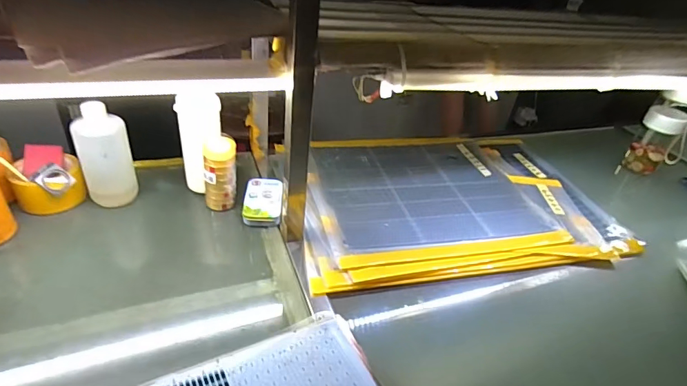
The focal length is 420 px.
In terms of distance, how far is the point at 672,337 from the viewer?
2.306 ft

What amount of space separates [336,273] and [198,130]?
0.331 meters

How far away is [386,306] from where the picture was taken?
905 millimetres

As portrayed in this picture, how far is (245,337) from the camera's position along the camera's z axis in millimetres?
524

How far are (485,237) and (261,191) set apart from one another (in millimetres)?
396

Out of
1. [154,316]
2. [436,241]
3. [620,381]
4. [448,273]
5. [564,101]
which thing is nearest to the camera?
[154,316]

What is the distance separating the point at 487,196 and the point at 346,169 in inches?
11.32

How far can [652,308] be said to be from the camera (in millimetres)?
753

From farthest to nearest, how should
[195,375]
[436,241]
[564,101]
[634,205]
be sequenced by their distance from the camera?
[564,101] → [634,205] → [436,241] → [195,375]

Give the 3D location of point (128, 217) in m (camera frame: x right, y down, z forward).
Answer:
(-0.375, 0.043, 0.727)

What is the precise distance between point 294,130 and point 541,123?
1881 mm

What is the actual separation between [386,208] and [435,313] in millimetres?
319

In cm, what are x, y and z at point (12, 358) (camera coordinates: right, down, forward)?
(-38.3, 19.1, 48.2)

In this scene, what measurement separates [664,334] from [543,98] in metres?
1.541

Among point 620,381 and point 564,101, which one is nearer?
point 620,381

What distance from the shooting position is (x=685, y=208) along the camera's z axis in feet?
3.174

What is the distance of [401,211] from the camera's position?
763mm

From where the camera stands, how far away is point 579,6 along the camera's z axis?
5.692 ft

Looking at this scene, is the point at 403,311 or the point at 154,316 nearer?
the point at 154,316

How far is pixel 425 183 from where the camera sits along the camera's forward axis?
2.781 ft

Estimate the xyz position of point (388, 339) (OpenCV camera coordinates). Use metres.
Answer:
(0.098, 0.319, 0.907)

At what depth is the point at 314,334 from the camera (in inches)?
20.68

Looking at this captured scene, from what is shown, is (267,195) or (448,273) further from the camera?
(267,195)
